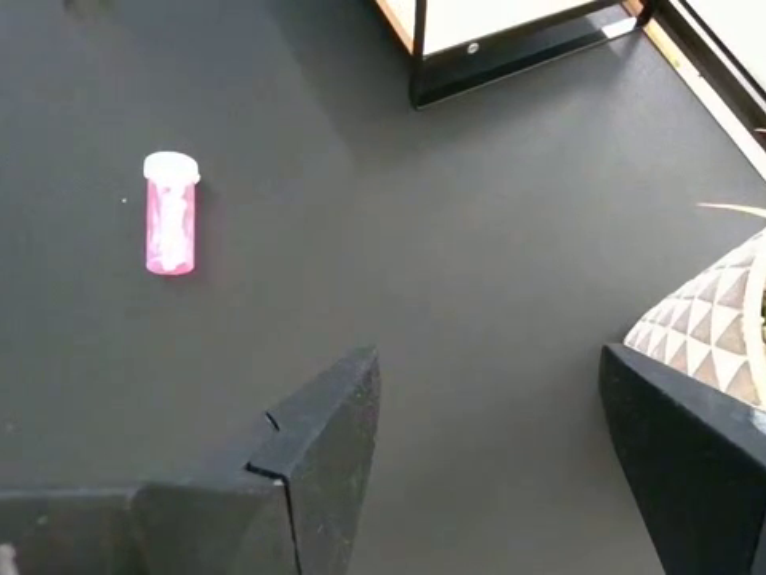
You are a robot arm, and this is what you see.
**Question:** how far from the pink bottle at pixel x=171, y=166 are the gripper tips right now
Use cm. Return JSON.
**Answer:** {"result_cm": 24.9}

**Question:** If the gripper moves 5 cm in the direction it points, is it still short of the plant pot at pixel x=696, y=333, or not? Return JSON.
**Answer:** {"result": true}

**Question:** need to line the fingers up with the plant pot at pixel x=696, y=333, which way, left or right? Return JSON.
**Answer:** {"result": "right"}

